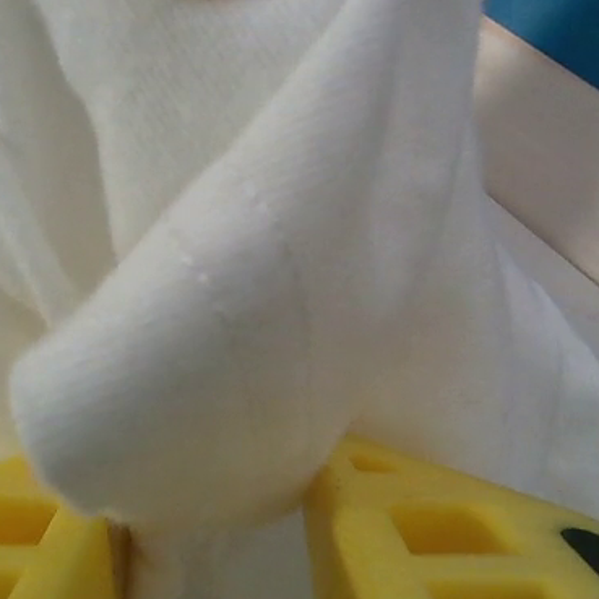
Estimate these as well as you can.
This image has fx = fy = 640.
* **the t-shirt located at (216, 297) vertical alignment error from the gripper axis, hand camera:** up by 2 in
* **the t-shirt located at (216, 297) z-depth:** 2 in
